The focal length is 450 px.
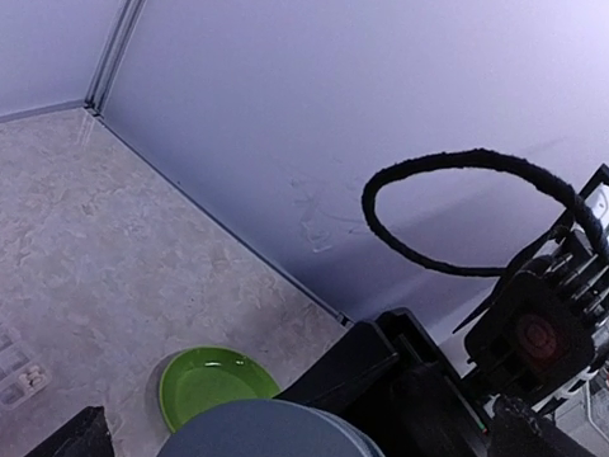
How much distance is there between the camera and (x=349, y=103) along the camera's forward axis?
0.665 m

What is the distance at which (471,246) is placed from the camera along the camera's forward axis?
665mm

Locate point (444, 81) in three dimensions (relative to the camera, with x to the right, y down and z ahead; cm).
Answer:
(20.2, -20.9, 60.0)

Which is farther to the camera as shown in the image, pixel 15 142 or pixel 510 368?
pixel 15 142

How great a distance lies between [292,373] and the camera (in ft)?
1.856

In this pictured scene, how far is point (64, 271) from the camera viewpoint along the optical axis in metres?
0.485

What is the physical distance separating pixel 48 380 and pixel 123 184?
0.365 m

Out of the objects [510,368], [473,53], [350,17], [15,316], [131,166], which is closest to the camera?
[510,368]

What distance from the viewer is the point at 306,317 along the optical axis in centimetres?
66.5

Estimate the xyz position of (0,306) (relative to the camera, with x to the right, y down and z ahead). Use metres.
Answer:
(-0.324, 0.087, 0.400)

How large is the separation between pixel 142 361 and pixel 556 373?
1.450 feet

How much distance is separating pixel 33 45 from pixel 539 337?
0.776 m

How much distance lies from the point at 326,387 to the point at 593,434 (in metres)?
0.818

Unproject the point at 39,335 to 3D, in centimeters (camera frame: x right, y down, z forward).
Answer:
(-27.6, 11.5, 40.6)

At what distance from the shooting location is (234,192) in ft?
2.608

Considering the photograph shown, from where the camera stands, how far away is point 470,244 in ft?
2.182

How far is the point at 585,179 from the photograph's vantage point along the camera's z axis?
1.852 ft

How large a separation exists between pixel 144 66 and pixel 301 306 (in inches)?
20.89

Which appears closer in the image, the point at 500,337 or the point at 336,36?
the point at 500,337

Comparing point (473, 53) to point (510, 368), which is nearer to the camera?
point (510, 368)

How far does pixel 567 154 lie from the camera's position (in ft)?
1.856

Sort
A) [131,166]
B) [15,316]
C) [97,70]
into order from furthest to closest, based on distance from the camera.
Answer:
1. [97,70]
2. [131,166]
3. [15,316]

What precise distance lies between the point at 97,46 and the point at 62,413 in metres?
0.660
